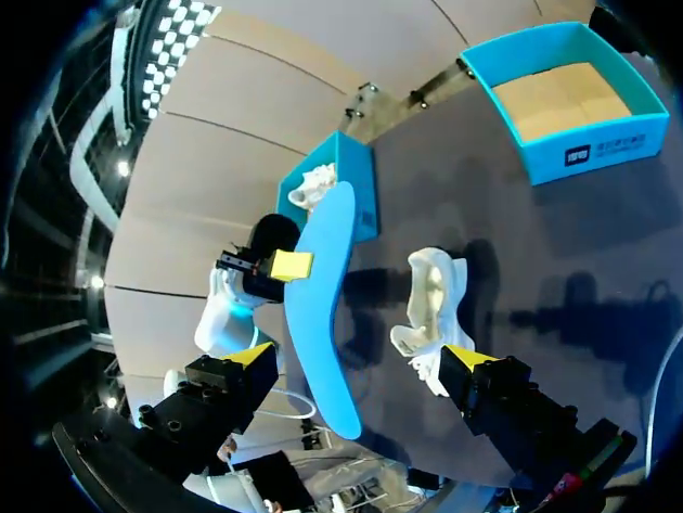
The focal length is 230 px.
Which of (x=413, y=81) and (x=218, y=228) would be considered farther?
(x=218, y=228)

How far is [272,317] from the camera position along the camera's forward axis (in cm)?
176.7

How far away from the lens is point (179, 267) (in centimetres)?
137.5

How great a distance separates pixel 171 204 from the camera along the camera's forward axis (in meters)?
1.430

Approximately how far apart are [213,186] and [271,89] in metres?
1.042

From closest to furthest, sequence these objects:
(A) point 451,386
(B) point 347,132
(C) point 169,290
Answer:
1. (A) point 451,386
2. (C) point 169,290
3. (B) point 347,132

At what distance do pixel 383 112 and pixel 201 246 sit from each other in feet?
6.437

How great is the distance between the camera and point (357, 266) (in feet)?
2.166

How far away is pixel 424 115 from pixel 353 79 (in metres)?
2.021

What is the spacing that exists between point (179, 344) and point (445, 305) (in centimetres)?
183.8

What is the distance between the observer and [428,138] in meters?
0.513

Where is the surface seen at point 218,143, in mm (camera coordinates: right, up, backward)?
(-1065, 962, -1575)

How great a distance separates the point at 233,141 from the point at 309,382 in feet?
6.743

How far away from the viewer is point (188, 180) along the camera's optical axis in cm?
148.6

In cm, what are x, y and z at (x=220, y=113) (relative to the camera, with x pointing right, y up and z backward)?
(-107.1, 123.9, -149.1)

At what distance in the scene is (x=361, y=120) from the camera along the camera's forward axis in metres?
2.048

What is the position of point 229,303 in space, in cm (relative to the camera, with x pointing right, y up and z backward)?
(-20.8, -8.3, -37.9)

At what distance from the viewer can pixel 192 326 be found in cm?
139.3

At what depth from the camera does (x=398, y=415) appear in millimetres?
461

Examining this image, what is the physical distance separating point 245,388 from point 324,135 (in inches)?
96.69

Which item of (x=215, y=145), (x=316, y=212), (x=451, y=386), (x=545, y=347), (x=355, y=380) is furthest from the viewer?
(x=215, y=145)

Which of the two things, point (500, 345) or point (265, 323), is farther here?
point (265, 323)

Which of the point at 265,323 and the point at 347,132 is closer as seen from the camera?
the point at 265,323
